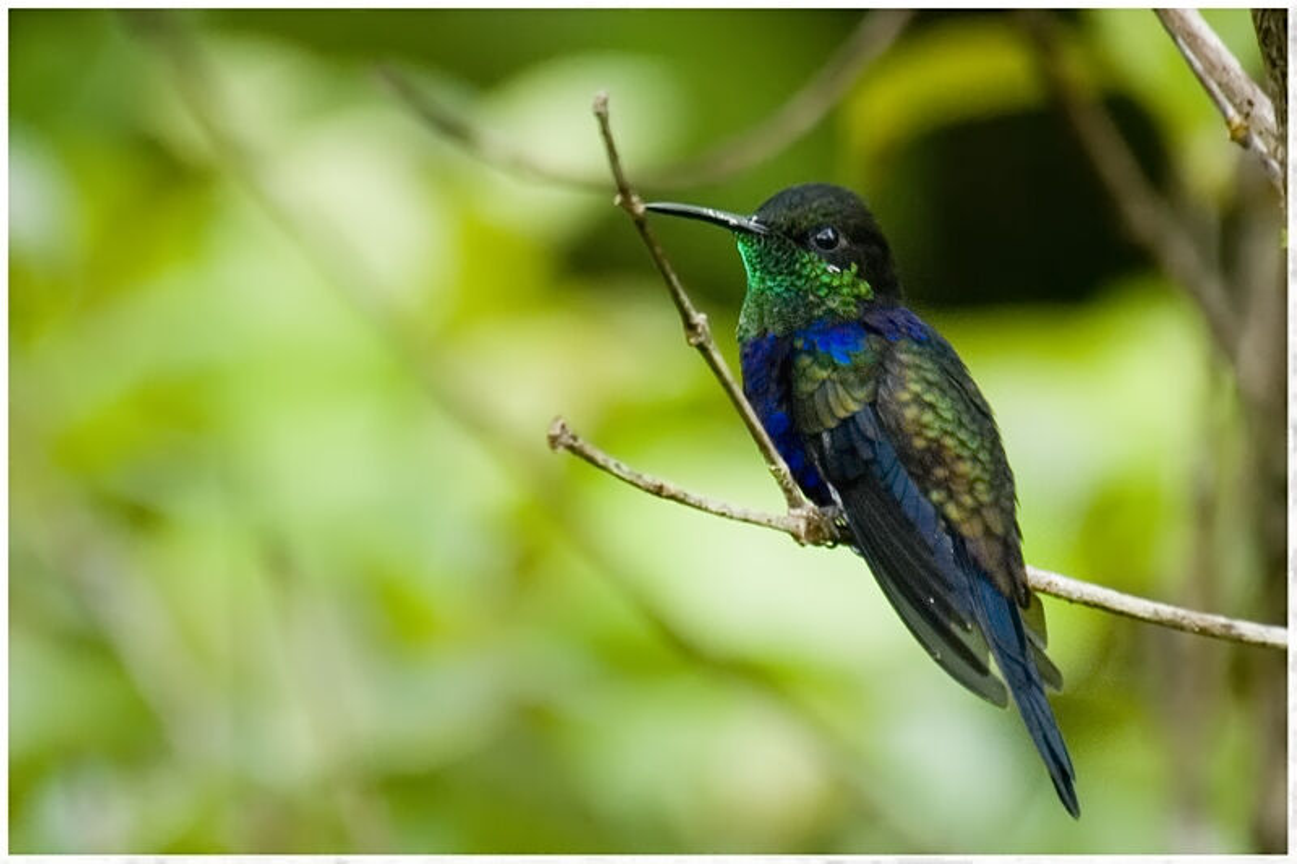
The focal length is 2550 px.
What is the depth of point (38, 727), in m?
0.552
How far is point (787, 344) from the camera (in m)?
0.390
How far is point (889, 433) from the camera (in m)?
0.387
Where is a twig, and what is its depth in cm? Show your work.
Pixel: (1036, 573)
Opposite edges: (550, 443), (1283, 644)
Apparent span = sqrt((1283 - 550)^2 + (644 - 443)^2) = 760 px
Actual span: about 10.7 cm
Depth = focal length * actual span / apparent span = 2550 * 10.7 / 760 = 35.9 cm
